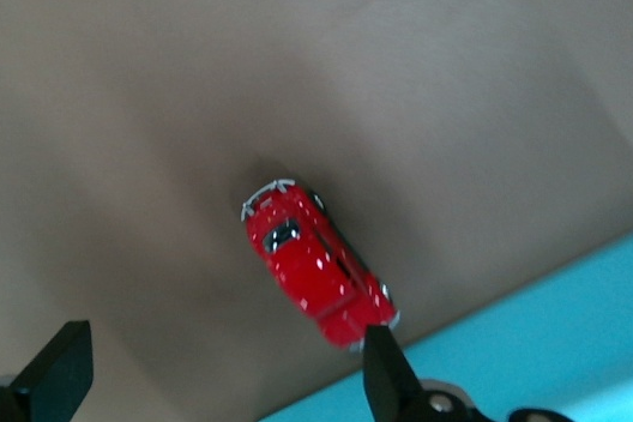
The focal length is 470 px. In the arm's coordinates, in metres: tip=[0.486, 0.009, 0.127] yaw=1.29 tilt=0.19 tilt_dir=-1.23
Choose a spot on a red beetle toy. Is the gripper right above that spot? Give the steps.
Red beetle toy: at (299, 242)
Going straight down, the gripper lands at: (268, 236)
Error right in the picture ≈ 0.017 m
Error up in the picture ≈ -0.001 m
Picture right, in the arm's axes = (cos(yaw), sin(yaw)) = (cos(1.29), sin(1.29)) = (0.277, 0.961)
Picture up, in the arm's axes = (-sin(yaw), cos(yaw)) = (-0.961, 0.277)
Move = error right × picture right + error up × picture up = 0.017 × (0.277, 0.961) + (-0.001) × (-0.961, 0.277) = (0.006, 0.016) m
Target = tip + move = (0.486, 0.009) + (0.006, 0.016) = (0.492, 0.025) m
Length of the move = √(0.006² + 0.016²) = 0.017 m
Lined up (within 0.02 m)? 0.017 < 0.02, so yes
